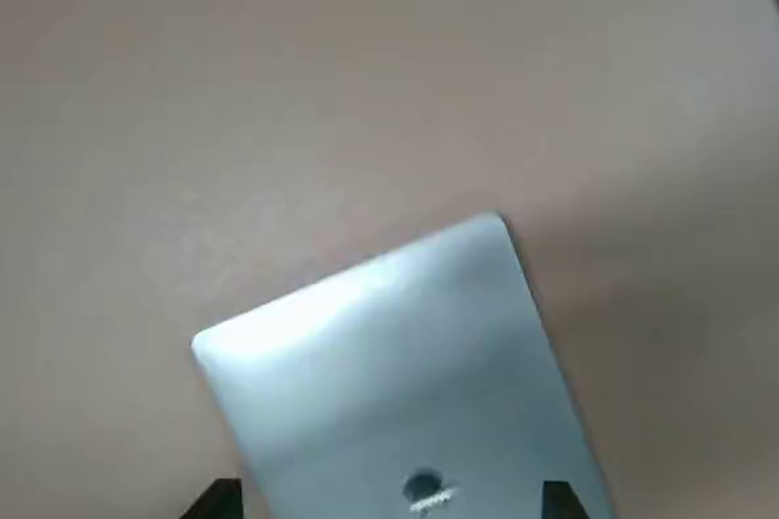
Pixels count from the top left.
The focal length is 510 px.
Report the distance the laptop lies ahead of the fingertips along the gripper's heading. Roughly is fine. 0.18 metres.
